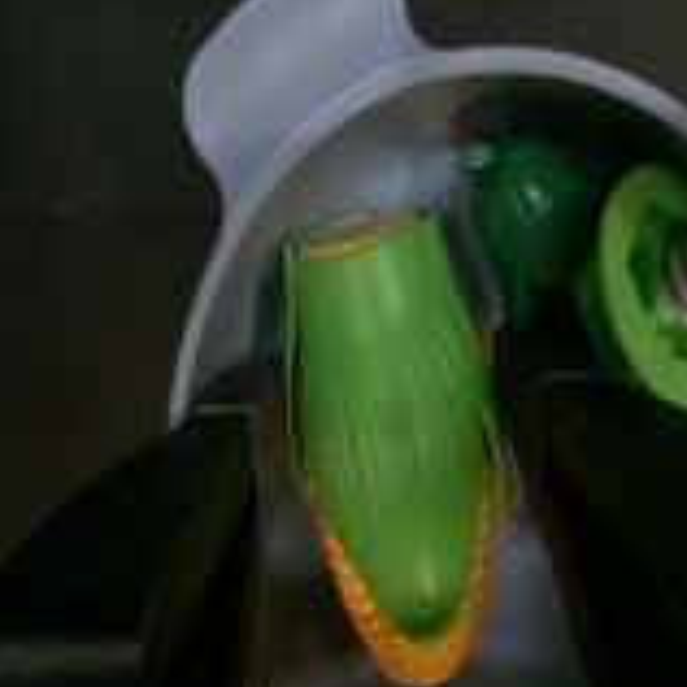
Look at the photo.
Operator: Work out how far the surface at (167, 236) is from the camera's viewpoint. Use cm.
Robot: about 16.4 cm
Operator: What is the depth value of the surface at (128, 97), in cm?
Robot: about 15.7 cm
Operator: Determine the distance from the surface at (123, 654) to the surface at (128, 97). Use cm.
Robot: about 11.0 cm
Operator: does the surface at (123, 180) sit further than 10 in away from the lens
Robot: nope
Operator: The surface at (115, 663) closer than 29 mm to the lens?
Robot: nope
